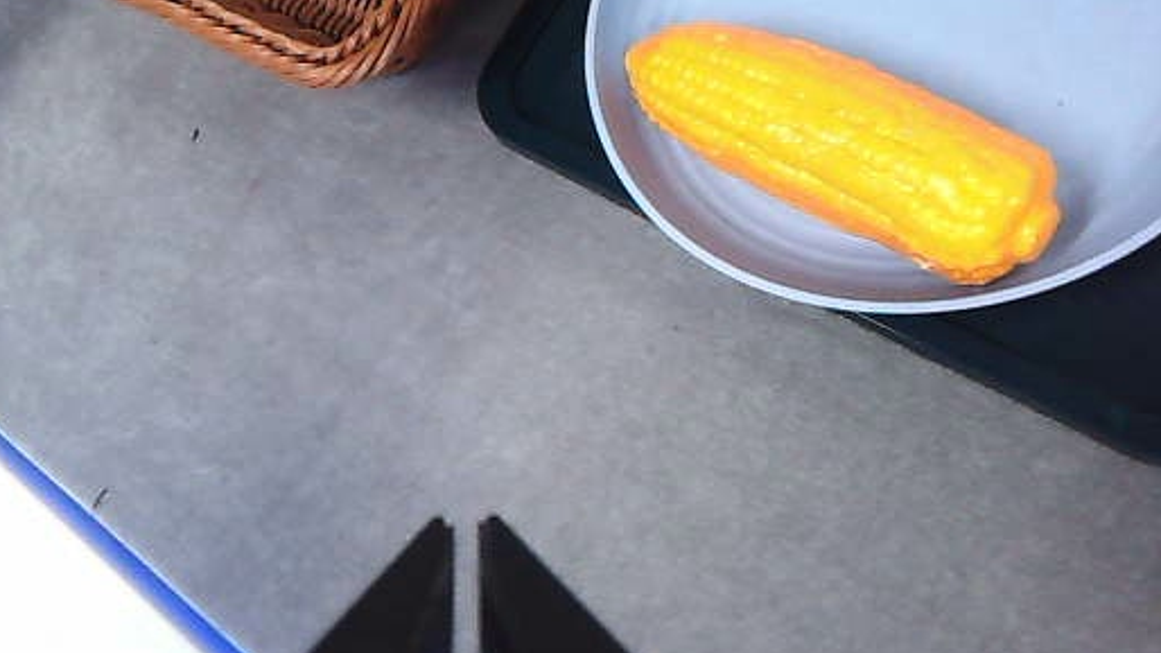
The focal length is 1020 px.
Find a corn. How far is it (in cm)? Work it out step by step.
Position in the image: (845, 141)
Opposite edges: (640, 43), (1048, 238)
Size in the image = √((1048 − 640)² + (238 − 43)²) = 452 px
Real size ≈ 13.4 cm
Depth = focal length × real size / size in the image = 1020 × 13.4 / 452 = 30.2 cm
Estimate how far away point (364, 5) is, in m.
0.42
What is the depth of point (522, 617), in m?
0.09
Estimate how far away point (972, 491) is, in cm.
29.4
